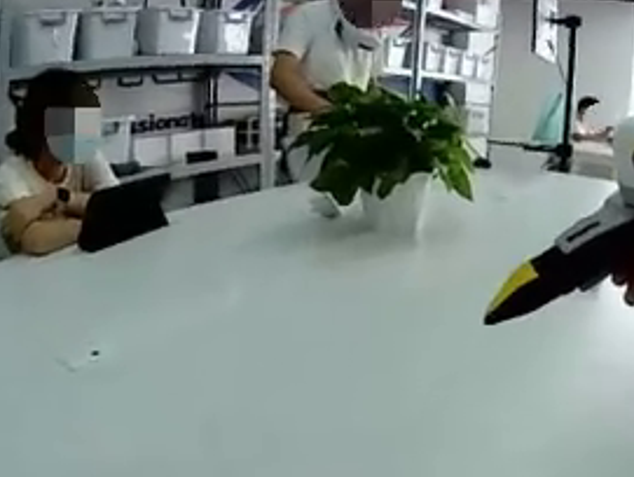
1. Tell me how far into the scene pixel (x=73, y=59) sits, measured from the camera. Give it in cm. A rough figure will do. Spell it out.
one hundred ninety-eight centimetres
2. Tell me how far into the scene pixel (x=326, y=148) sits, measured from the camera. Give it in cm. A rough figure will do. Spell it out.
ninety-six centimetres
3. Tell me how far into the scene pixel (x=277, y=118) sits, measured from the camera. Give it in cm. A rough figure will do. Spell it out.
two hundred eighty-three centimetres
